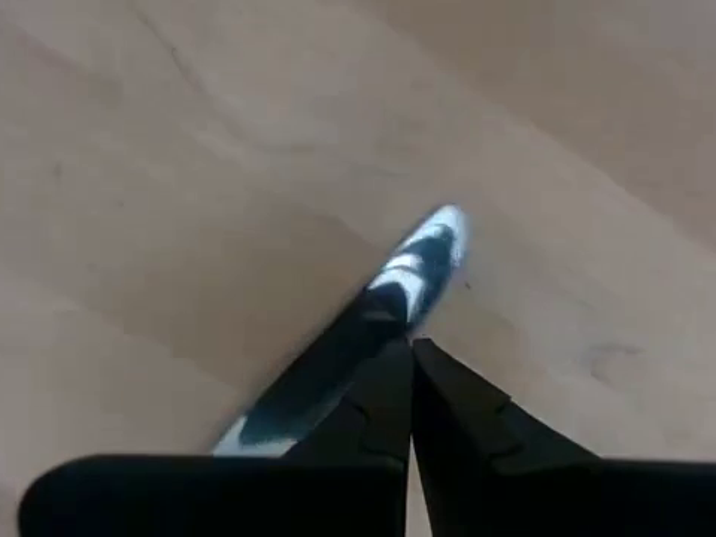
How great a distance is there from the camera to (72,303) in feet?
0.379

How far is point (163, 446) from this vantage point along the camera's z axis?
0.392 feet

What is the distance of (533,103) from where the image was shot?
0.414 ft

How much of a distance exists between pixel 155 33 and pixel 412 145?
6.7cm

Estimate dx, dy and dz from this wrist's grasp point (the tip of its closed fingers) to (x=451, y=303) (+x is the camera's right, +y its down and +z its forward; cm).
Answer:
(1.3, -1.0, 1.7)

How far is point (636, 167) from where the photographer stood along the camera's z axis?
0.427 feet

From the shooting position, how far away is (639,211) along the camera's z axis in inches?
5.16

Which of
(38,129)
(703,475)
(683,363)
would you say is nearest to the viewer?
(703,475)

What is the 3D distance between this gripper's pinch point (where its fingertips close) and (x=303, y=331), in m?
0.029

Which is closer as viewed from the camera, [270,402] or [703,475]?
[703,475]

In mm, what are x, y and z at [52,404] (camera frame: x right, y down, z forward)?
(-74, 33, 116)

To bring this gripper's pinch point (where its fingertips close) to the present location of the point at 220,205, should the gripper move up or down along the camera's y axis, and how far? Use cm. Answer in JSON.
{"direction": "up", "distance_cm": 3.4}

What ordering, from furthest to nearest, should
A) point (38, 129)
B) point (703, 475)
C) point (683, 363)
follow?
point (683, 363) > point (38, 129) > point (703, 475)

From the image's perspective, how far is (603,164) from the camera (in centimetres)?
12.9

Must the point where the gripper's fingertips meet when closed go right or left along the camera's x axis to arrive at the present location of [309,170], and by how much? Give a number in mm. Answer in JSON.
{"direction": "left", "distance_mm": 24}

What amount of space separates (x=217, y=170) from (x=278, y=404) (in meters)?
0.060

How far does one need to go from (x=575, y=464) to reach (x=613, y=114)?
117 millimetres

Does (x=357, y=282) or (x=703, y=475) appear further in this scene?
(x=357, y=282)

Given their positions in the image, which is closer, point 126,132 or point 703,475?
point 703,475

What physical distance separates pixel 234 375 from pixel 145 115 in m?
0.067

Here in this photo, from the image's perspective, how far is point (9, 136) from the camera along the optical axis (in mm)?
112

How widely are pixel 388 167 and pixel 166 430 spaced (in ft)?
0.282

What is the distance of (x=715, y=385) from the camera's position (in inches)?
5.36

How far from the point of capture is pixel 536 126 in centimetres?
12.7

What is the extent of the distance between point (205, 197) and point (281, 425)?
60 millimetres

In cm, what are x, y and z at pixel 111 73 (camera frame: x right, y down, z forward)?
(-5.9, -4.6, 11.4)

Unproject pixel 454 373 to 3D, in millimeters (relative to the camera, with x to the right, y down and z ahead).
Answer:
(17, 18, 83)
